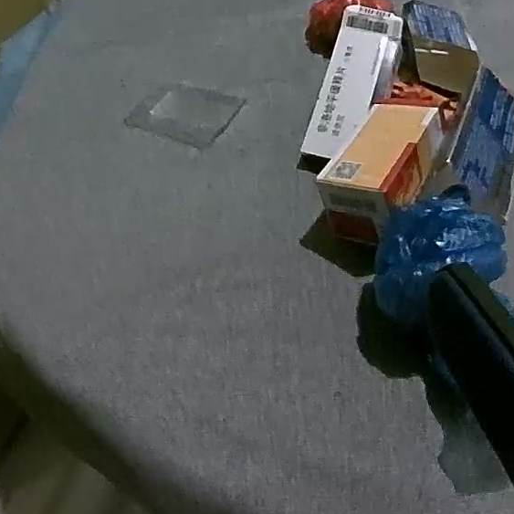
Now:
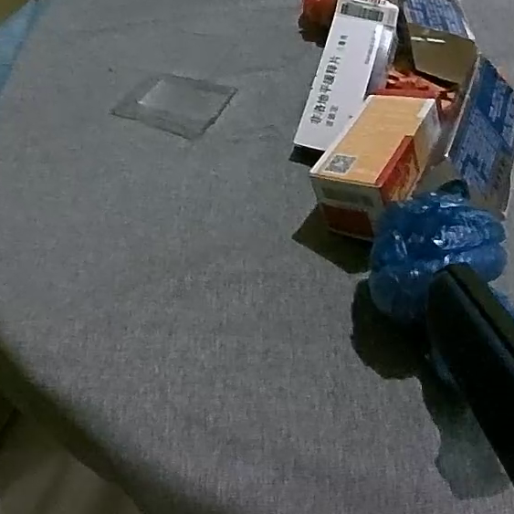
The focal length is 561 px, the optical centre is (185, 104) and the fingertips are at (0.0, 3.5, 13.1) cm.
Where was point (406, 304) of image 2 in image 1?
[409, 306]
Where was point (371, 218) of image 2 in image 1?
[375, 223]
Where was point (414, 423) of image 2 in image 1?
[418, 423]
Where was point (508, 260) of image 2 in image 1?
[509, 263]
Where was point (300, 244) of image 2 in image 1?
[308, 249]
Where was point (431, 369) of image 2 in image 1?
[433, 370]
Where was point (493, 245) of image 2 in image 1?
[494, 247]
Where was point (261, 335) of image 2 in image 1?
[270, 339]
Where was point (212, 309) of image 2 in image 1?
[221, 314]
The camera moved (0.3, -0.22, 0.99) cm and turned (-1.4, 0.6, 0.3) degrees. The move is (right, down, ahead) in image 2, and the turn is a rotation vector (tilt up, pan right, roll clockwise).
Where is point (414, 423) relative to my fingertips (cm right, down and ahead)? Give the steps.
Match in image 1: (418, 423)
Lens distortion: significant, but it mostly cancels in the depth
With the camera's turn undone = (418, 423) rotated by (1.4, -0.6, -0.3) degrees = (410, 403)
Shift in y = 403 − 423 = -20 px
Pixels from centre = 403 − 104 = 299 px
Depth = (focal length × move down − pixels from centre × move ahead) ÷ shift = (561 × (-0.22) − 299 × 0.99) ÷ (-20) = (-123.42 − 296.01) ÷ (-20) = -419.43 ÷ (-20) = 21.0 cm
Right of the camera ≈ 10.4 cm
Down from the camera ≈ 14.5 cm
Offset = (right, down, depth) − fingertips = (10.4, 14.5, 21.0) − (0.0, 3.5, 13.1) = (10.4, 11.0, 7.9) cm
Would closing now pinch that exact spot? no
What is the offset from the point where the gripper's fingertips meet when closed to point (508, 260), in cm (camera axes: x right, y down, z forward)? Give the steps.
Match in image 1: (509, 263)
Lens distortion: too large to triangulate
Estimated depth ≈ 27.1 cm
Right of the camera ≈ 18.4 cm
Down from the camera ≈ 8.8 cm
Offset = (right, down, depth) − fingertips = (18.4, 8.8, 27.1) − (0.0, 3.5, 13.1) = (18.4, 5.3, 14.0) cm
Would closing now pinch that exact spot? no
